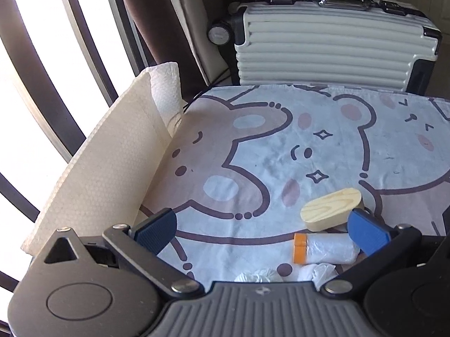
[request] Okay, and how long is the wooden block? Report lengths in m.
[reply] 0.087
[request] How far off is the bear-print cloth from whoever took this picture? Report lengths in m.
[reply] 0.473
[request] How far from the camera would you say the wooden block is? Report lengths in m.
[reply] 0.346
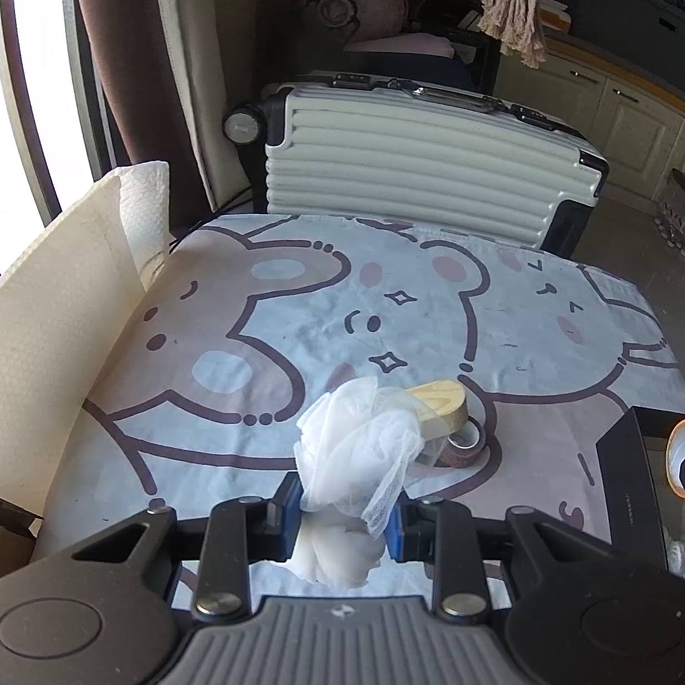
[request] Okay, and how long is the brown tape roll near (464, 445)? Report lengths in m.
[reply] 0.048
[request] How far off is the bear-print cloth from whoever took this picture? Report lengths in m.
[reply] 0.444
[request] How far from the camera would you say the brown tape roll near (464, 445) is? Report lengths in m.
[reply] 0.331
